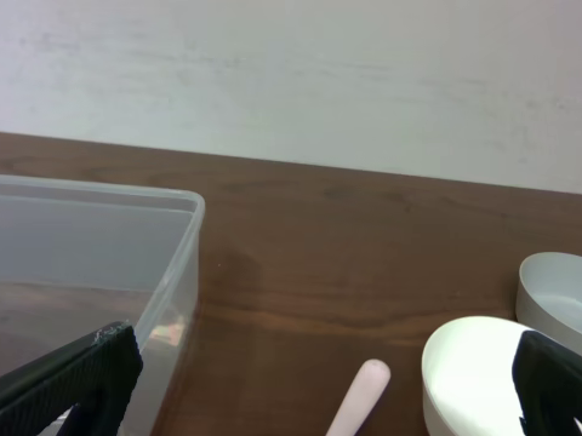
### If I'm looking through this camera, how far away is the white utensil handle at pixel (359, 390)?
27.1 centimetres

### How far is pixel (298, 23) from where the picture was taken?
50.7 centimetres

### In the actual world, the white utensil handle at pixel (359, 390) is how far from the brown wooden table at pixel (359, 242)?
19.6 centimetres

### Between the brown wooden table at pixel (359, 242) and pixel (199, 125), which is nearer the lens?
the brown wooden table at pixel (359, 242)

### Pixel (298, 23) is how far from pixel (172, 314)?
40.9 centimetres

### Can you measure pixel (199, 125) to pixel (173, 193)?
30.7 centimetres

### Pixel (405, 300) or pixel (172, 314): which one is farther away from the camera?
pixel (405, 300)

